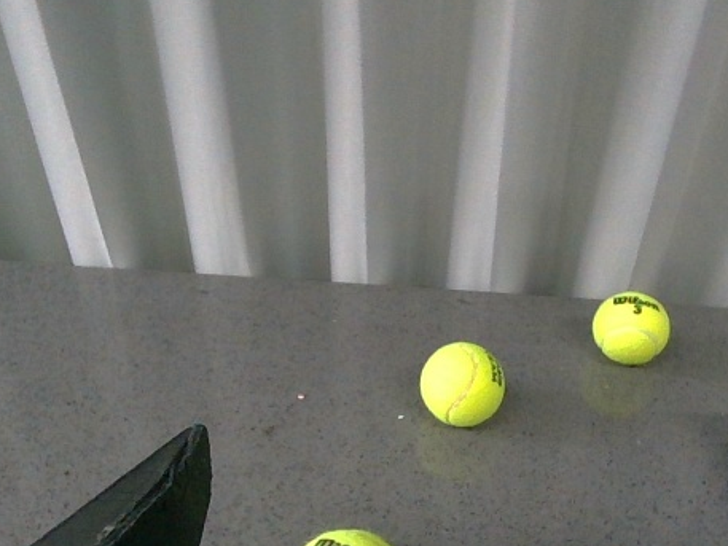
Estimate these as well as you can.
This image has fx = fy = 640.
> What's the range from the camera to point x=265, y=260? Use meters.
around 0.730 m
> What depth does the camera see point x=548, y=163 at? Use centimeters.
around 63.8 cm
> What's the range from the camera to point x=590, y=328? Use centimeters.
around 64.7 cm
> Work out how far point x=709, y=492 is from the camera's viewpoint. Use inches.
around 17.3 in
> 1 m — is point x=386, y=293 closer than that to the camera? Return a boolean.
true
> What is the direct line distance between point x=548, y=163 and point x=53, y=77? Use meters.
around 0.479 m
